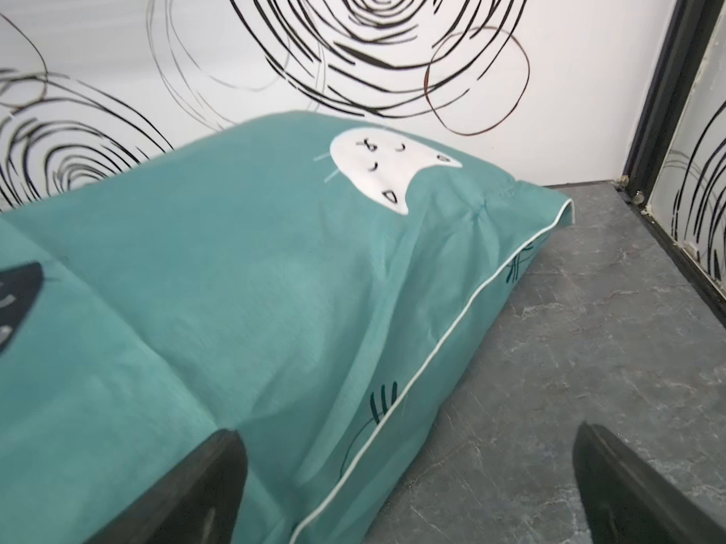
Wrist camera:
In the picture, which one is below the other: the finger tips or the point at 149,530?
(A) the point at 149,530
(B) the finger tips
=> A
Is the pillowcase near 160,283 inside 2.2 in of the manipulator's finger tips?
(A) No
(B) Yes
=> A
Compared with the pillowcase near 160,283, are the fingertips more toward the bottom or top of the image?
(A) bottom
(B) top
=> A
